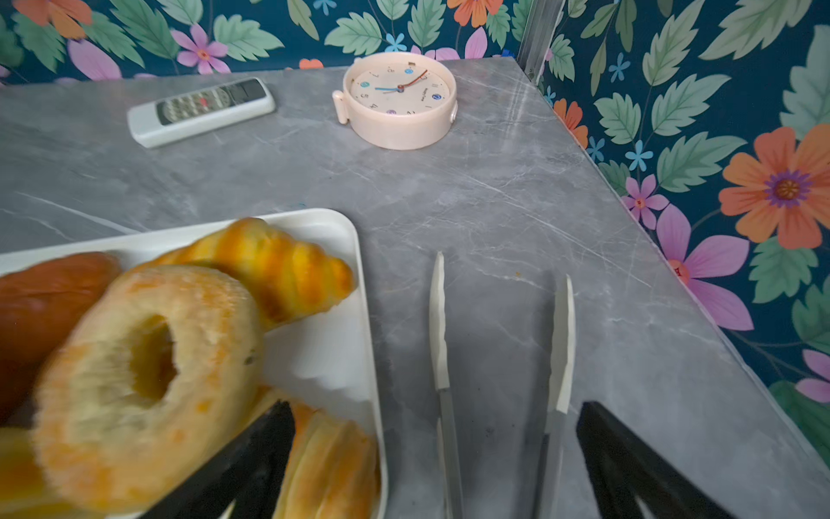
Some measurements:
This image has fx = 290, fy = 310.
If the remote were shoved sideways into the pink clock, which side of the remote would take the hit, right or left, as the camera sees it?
Right
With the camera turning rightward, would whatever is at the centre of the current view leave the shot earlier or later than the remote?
Later
